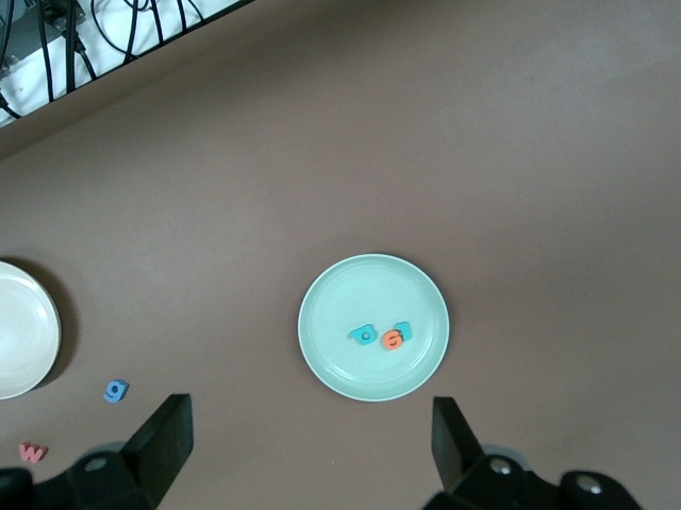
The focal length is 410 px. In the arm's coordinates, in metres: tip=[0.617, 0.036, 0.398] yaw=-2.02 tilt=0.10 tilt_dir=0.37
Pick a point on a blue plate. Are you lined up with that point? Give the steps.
Blue plate: pixel (375, 318)
Going straight down, the gripper lands at: (352, 285)
Gap right in the image ≈ 0.030 m
Gap up in the image ≈ -0.046 m
Image right, in the arm's axes = (cos(yaw), sin(yaw)) = (cos(-2.02), sin(-2.02)) = (-0.434, -0.901)
Image up, in the arm's axes = (-sin(yaw), cos(yaw)) = (0.901, -0.434)
Move = gap right * image right + gap up * image up = 0.030 * (-0.434, -0.901) + (-0.046) * (0.901, -0.434) = (-0.054, -0.007) m
Target = tip + move = (0.617, 0.036) + (-0.054, -0.007) = (0.563, 0.029) m
Length of the move = sqrt((-0.054)^2 + (-0.007)^2) = 0.054 m
Lined up (within 0.02 m)? 0.054 >= 0.02, so no
